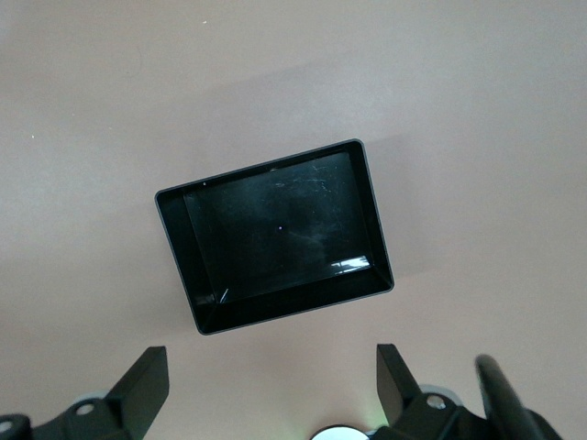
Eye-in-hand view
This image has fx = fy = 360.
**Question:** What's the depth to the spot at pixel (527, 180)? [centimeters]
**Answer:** About 61.0 centimeters.

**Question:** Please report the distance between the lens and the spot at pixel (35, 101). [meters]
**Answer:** Its depth is about 0.607 meters.

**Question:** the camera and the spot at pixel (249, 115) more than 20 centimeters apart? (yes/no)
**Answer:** yes

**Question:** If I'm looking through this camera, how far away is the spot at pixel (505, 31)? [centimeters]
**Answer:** Looks like 56.9 centimeters.

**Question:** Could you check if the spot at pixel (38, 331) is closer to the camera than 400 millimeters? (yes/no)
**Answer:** no

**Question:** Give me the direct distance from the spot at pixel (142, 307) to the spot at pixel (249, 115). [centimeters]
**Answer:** Approximately 41.0 centimeters.

